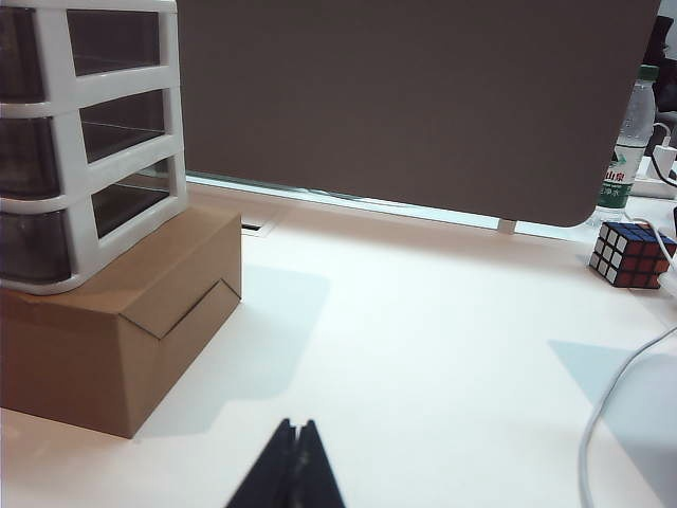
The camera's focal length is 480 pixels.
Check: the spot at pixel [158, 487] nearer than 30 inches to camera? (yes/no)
Yes

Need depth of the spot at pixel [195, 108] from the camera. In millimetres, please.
Close to 665 millimetres.

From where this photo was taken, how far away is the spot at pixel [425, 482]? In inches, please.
11.4 inches from the camera.

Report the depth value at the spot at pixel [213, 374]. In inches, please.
14.1 inches from the camera.

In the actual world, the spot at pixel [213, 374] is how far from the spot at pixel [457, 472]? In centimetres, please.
Looks like 18.3 centimetres.

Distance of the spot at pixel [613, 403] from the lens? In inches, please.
The depth is 14.6 inches.

